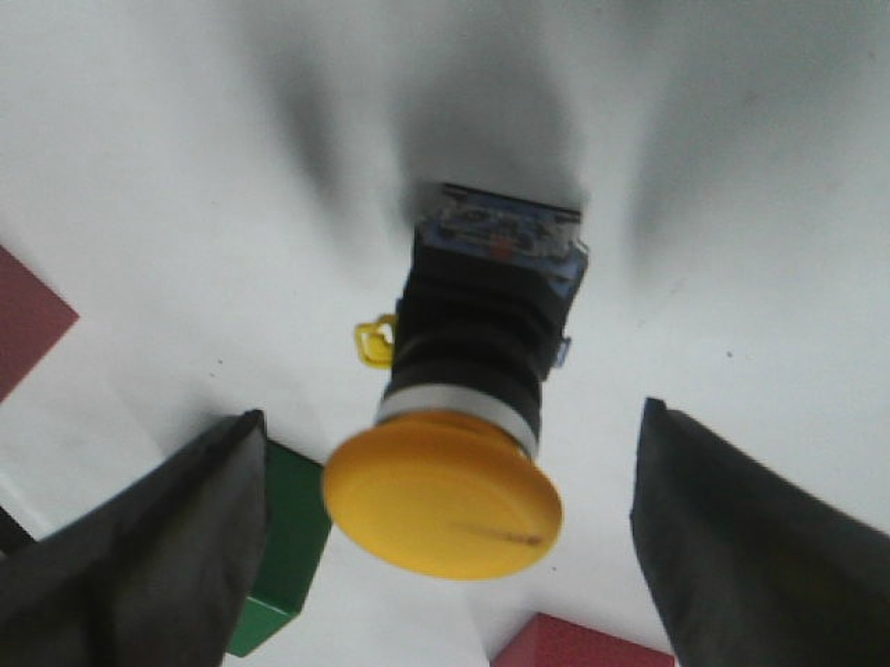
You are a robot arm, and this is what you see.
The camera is 0.122 m above the table.
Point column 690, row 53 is 0.000 m above the table.
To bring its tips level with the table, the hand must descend 0.058 m.
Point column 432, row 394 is 0.056 m above the table.
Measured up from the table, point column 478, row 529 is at 0.071 m.
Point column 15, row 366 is 0.022 m above the table.
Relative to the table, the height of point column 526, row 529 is 0.071 m.
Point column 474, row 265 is 0.026 m above the table.
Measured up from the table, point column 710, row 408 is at 0.000 m.
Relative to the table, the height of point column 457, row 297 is 0.032 m.
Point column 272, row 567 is 0.033 m above the table.
